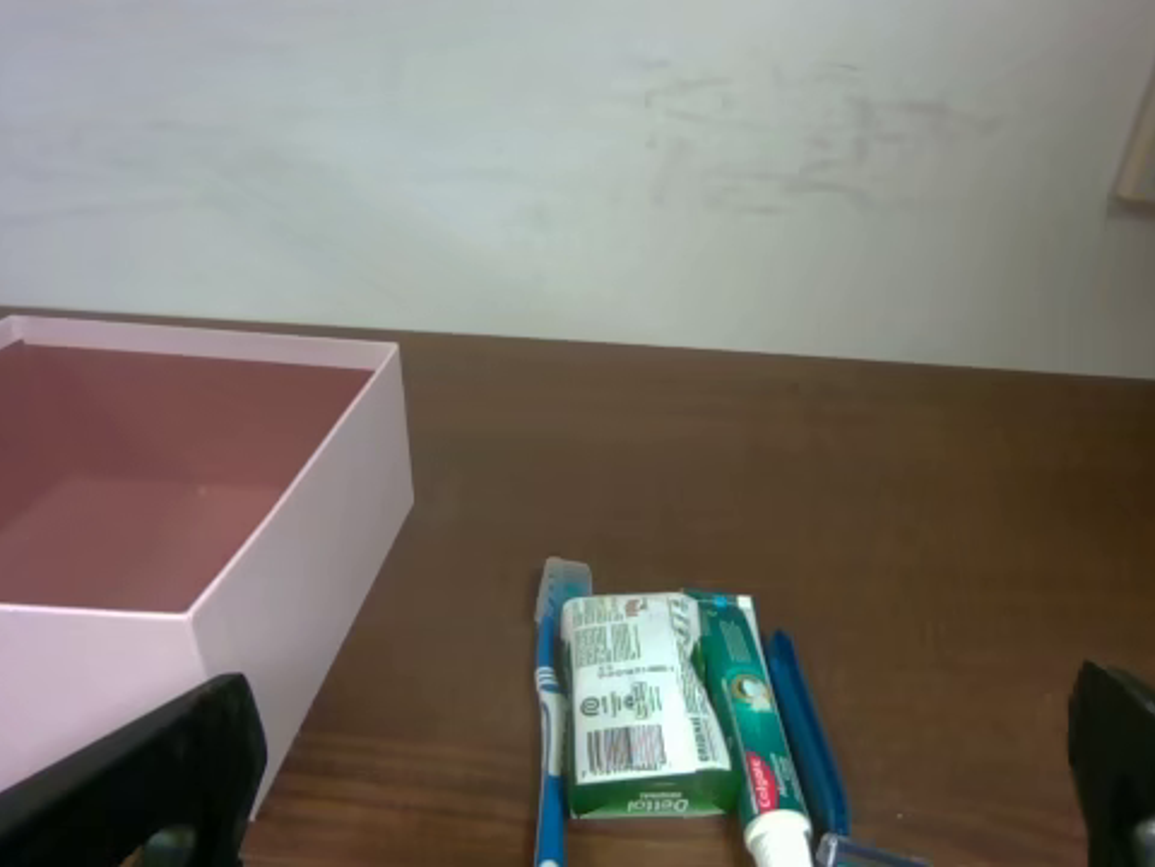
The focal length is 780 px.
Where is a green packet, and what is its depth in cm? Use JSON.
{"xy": [648, 769], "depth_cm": 25.1}
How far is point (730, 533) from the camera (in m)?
0.416
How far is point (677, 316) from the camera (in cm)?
61.8
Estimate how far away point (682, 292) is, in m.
0.607
